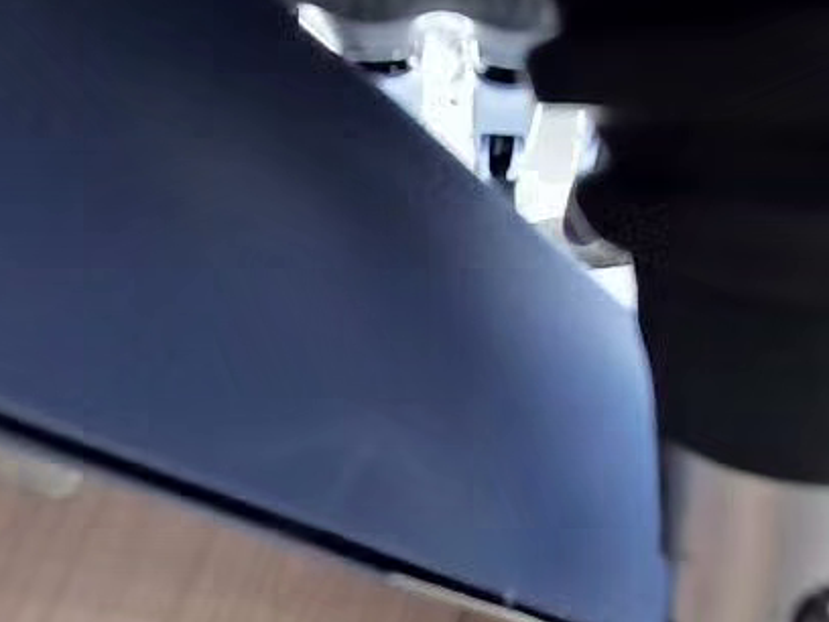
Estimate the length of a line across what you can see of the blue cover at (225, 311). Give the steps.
Physical size ≈ 5.0 cm
Endpoints: (160, 489), (322, 52)
Apparent size = √((322 − 160)² + (489 − 52)²) = 466 px
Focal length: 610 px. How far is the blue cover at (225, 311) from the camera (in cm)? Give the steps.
Depth = focal length × physical size / apparent size = 610 × 5.0 / 466 = 6.5 cm
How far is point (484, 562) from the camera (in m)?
0.09
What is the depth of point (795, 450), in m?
0.06
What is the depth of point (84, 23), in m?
0.06
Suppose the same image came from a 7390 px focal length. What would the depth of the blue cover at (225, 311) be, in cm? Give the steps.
Depth = focal length × physical size / apparent size = 7390 × 5.0 / 466 = 79.3 cm
